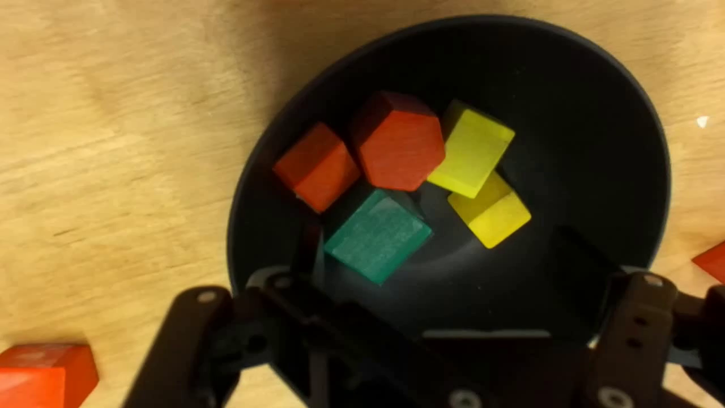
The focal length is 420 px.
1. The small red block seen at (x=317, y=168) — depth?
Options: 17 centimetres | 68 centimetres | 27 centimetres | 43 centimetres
17 centimetres
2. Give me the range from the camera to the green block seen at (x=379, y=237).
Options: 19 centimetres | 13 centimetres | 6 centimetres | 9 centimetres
19 centimetres
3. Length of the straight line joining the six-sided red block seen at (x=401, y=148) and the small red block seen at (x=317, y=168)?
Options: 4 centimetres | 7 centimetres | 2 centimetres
4 centimetres
